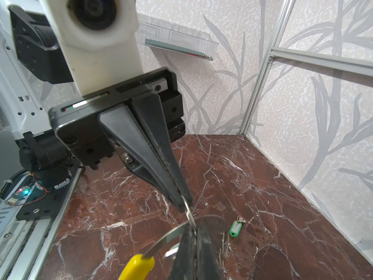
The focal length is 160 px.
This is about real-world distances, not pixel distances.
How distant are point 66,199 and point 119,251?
0.191m

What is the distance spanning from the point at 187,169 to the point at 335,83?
1.782ft

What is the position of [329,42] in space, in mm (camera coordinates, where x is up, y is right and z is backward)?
(298, 465, -493)

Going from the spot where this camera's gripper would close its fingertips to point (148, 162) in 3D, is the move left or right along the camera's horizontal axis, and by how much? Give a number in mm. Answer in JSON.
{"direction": "left", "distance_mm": 27}

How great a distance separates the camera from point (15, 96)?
1.026 ft

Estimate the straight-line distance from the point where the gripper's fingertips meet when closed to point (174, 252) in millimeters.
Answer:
248

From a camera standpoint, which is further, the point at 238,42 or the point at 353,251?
the point at 238,42

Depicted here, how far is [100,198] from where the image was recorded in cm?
41.6

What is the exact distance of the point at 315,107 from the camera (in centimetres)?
53.5

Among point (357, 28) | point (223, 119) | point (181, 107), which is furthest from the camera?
point (223, 119)

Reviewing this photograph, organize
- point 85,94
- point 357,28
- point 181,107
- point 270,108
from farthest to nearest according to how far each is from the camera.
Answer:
point 270,108, point 357,28, point 181,107, point 85,94

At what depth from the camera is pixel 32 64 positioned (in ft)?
0.623

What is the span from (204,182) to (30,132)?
1.440 feet

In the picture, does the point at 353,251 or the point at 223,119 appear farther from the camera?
the point at 223,119

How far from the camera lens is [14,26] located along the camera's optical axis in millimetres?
185

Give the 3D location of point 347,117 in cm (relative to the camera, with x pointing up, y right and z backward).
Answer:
(6.3, 48.1, -45.0)

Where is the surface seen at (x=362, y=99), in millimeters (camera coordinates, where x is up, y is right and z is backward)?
(107, 491, -418)

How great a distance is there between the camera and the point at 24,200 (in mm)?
379

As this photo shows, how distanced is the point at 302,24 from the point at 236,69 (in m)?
0.270

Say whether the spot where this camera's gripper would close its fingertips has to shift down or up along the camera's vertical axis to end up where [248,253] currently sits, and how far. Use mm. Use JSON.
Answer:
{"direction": "down", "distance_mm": 192}

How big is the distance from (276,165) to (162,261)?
0.565 meters

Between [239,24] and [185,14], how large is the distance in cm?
22.5

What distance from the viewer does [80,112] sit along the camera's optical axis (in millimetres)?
112

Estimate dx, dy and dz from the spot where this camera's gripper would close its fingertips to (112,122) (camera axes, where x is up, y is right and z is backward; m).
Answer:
(0.062, -0.052, -0.015)

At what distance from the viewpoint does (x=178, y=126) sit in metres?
0.168

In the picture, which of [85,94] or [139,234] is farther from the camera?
[139,234]

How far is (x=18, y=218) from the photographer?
34.5cm
